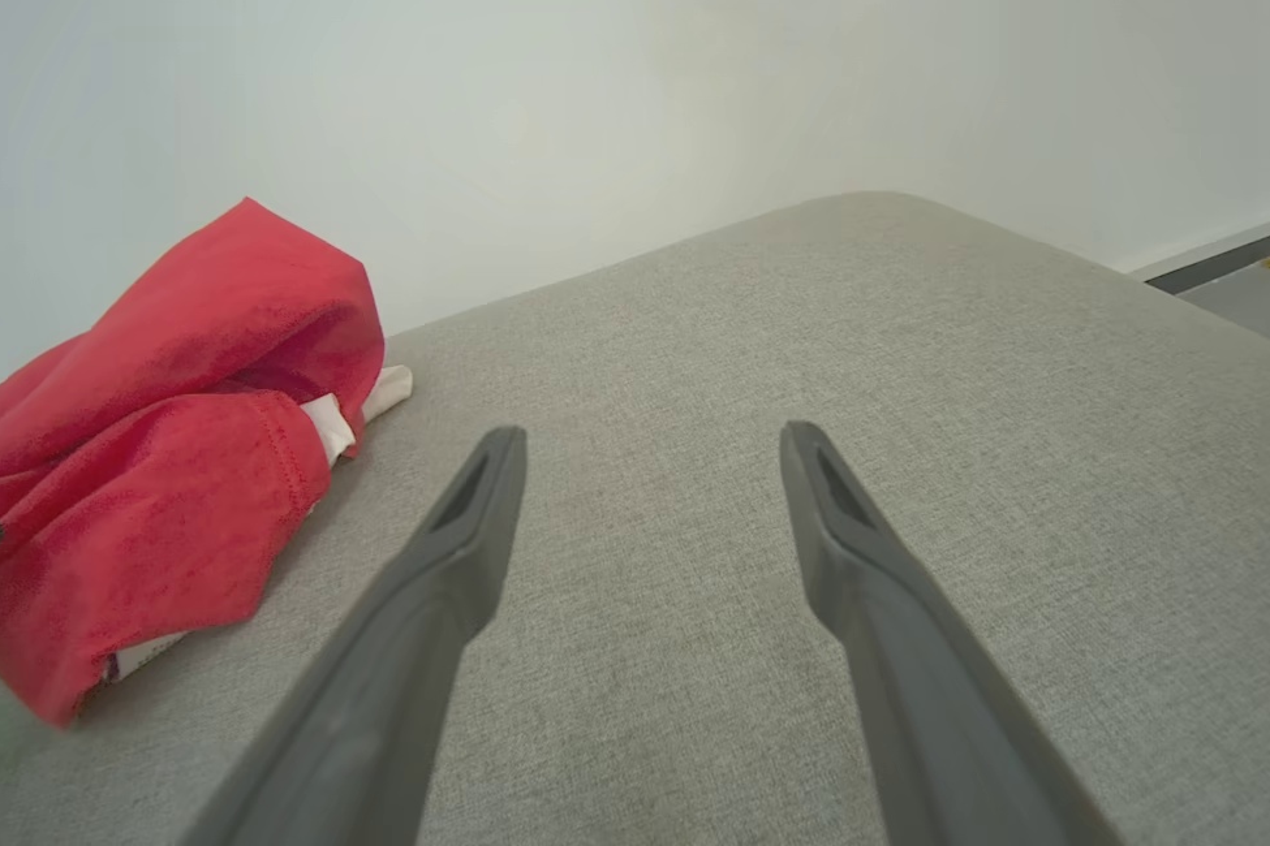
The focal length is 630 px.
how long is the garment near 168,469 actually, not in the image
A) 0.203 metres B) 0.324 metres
A) 0.203 metres
